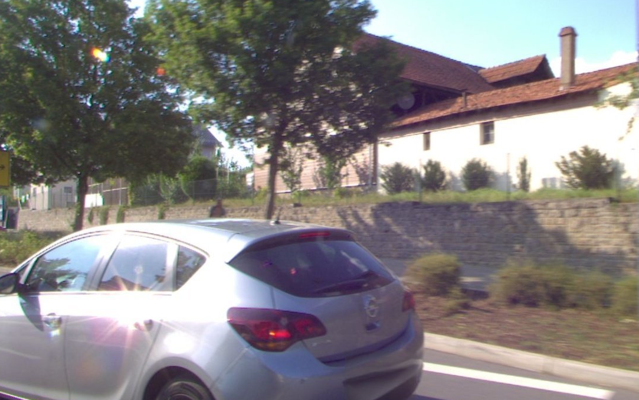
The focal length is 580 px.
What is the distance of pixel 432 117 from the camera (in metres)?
21.7

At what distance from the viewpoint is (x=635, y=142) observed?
586 inches

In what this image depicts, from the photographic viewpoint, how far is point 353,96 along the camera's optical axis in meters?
10.8

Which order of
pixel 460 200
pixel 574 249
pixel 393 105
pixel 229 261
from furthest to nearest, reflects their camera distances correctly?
pixel 460 200 > pixel 574 249 > pixel 393 105 > pixel 229 261

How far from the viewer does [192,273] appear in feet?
11.6

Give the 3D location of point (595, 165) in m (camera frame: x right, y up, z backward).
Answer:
(7.81, 0.96, -15.54)

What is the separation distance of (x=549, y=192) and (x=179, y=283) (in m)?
14.5

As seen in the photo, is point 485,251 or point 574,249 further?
point 485,251

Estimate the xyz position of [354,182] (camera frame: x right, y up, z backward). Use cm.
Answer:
(161, 71, -2538)

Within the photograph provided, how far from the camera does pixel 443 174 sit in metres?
20.4

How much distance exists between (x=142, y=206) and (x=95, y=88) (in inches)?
708

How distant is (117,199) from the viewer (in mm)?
47141

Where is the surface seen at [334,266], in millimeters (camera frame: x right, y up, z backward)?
(92, -369, -3374)

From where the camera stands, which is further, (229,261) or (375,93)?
(375,93)

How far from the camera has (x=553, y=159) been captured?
1746 centimetres

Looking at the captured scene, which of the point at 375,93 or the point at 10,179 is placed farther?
the point at 10,179

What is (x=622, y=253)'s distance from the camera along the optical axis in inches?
471

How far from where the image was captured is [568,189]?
16.7m

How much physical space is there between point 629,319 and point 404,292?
4.60 meters

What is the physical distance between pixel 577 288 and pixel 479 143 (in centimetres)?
1324

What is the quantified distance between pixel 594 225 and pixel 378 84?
599 centimetres

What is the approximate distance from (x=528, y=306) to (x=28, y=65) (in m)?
15.0

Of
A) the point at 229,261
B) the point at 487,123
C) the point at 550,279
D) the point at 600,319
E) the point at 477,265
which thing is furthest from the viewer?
the point at 487,123
